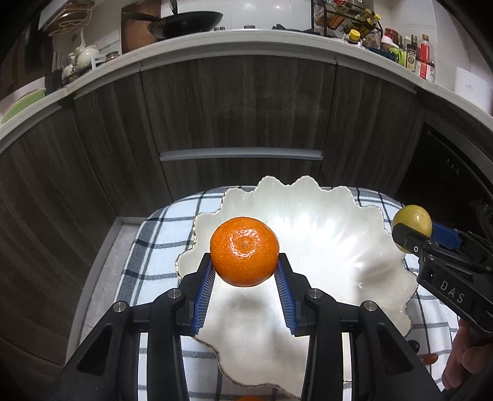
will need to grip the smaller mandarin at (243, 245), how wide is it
Around 4.0 centimeters.
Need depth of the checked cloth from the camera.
Around 28.5 centimeters.
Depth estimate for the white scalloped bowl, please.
Around 26.5 centimeters.
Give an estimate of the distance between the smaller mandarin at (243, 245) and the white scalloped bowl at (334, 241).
Around 21.5 centimeters.
